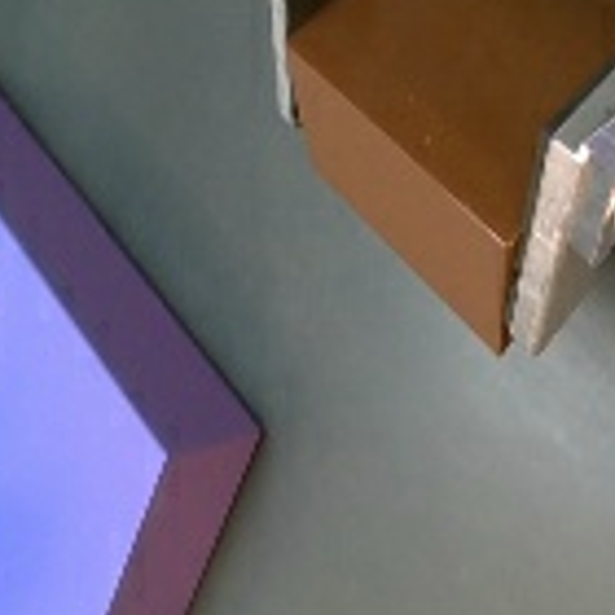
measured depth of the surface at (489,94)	14.5 centimetres.
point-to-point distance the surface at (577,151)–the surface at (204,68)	21.2 centimetres.
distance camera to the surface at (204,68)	29.2 centimetres.
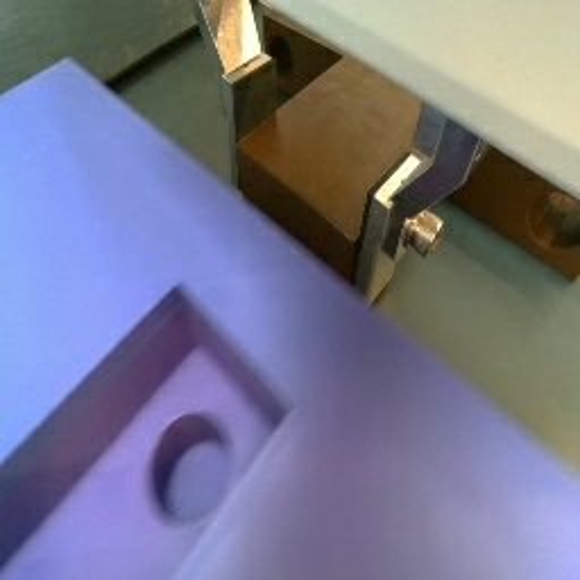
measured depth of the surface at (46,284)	8.1 centimetres.
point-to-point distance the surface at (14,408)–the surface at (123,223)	3.8 centimetres.
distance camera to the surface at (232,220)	8.7 centimetres.
